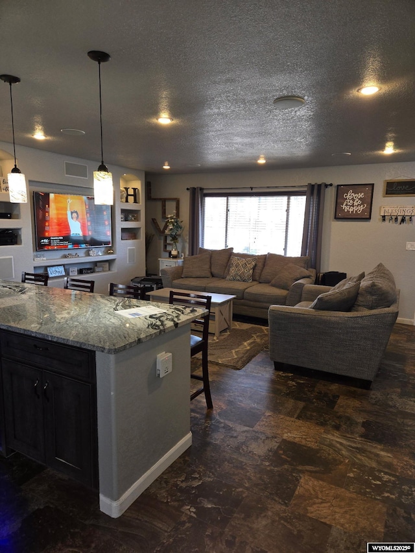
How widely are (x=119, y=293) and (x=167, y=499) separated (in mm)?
1922

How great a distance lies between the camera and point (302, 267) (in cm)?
588

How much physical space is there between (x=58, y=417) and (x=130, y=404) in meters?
0.44

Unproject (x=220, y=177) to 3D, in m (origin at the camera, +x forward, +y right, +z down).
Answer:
(7.15, 0.26, -2.00)

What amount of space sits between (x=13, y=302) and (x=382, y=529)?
2.68 metres

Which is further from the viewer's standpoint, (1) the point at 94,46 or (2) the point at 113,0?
(1) the point at 94,46

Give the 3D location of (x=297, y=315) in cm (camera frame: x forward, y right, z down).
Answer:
(350, 90, 39)

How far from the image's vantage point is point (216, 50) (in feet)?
6.64

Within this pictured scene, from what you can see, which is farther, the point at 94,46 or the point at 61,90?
the point at 61,90

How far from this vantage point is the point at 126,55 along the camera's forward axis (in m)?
2.11

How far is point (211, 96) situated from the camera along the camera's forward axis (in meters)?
2.78

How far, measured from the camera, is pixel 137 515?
1.85 metres

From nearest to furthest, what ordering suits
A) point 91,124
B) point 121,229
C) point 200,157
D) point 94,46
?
point 94,46
point 91,124
point 200,157
point 121,229

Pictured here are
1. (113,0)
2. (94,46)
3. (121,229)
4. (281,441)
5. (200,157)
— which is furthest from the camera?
(121,229)

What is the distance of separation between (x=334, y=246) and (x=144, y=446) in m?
5.13

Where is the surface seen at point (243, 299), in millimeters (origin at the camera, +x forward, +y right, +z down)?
(5633, 575, 363)

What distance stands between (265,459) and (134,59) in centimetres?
267

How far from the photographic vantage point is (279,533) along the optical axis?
5.76 feet

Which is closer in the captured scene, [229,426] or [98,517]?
[98,517]

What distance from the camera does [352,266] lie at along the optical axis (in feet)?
19.9

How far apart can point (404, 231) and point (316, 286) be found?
6.29ft

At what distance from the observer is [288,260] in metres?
6.05

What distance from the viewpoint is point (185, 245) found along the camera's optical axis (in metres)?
7.79
